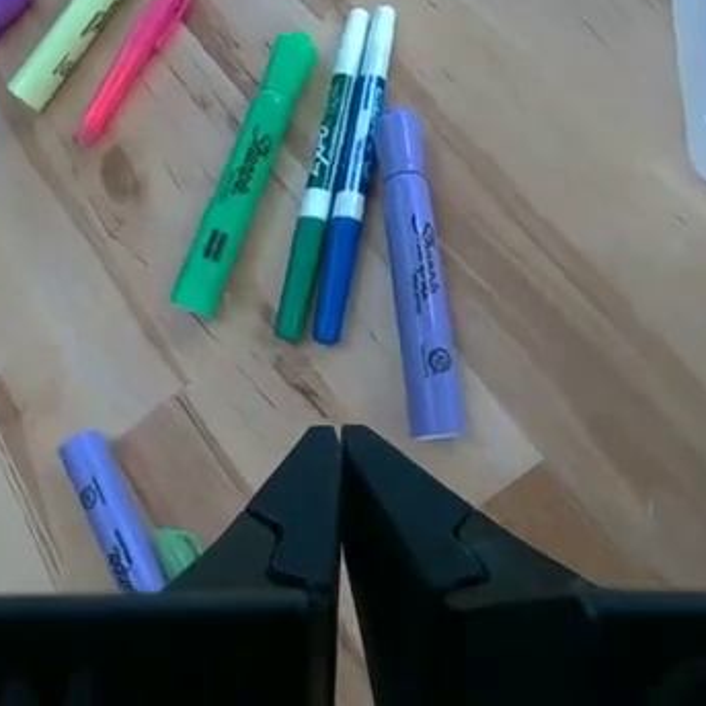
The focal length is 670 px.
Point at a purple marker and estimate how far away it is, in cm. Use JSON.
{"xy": [436, 405], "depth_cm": 21.4}
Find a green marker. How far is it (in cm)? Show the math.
Pixel: (230, 212)
Opposite edges: (191, 310), (301, 33)
Span in the image = √((301 − 191)² + (310 − 33)²) = 298 px
Actual span ≈ 11.8 cm
Distance = focal length × actual span ÷ span in the image = 670 × 11.8 ÷ 298 = 26.5 cm
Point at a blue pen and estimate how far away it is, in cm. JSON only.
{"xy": [372, 89], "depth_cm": 25.2}
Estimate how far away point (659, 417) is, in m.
0.203
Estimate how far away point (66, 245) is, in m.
0.301
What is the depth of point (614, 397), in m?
0.208
